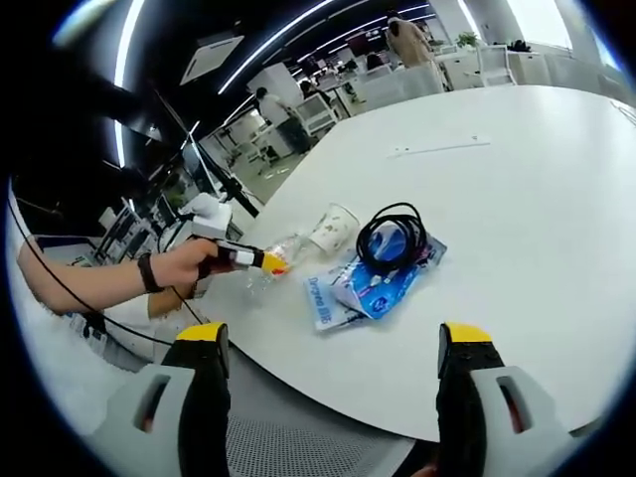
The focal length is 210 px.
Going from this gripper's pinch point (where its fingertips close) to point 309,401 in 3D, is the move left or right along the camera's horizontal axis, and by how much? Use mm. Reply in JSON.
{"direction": "left", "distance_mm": 36}

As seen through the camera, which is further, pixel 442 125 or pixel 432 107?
pixel 432 107

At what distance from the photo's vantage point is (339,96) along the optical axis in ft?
10.650

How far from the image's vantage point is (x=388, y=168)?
506 mm

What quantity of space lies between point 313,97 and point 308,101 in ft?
0.352

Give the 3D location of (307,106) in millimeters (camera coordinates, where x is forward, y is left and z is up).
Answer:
(2700, 295, 1862)

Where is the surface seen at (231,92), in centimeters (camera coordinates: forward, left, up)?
(394.0, 238.2, 345.7)

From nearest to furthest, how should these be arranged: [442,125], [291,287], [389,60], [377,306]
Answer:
[377,306] → [291,287] → [442,125] → [389,60]

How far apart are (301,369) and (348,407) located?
0.095 m

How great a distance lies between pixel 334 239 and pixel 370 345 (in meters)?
0.187

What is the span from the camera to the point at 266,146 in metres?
4.334

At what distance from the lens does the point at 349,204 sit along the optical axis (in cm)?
48.3

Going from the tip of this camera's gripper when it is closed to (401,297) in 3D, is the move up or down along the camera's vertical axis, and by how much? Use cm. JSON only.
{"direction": "down", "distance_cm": 2.9}

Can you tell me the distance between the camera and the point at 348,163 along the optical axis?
643 millimetres

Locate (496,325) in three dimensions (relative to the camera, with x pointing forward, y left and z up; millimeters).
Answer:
(164, -193, -106)

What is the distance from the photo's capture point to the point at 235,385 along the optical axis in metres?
0.281

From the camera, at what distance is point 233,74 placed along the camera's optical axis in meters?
3.391

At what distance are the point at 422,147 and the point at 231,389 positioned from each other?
70.9cm

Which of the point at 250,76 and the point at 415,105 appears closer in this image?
the point at 415,105

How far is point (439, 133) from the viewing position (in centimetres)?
49.8

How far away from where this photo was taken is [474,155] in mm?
367

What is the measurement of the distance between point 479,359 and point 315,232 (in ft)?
1.087

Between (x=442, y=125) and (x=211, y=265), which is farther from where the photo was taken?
(x=442, y=125)

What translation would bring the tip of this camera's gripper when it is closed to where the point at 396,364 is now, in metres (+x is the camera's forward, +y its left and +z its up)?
(0.076, -0.069, -0.100)

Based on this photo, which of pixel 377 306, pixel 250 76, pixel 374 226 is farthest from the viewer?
pixel 250 76

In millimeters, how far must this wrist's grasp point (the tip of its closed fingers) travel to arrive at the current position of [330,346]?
172

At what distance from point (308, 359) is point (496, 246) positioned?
0.314 meters
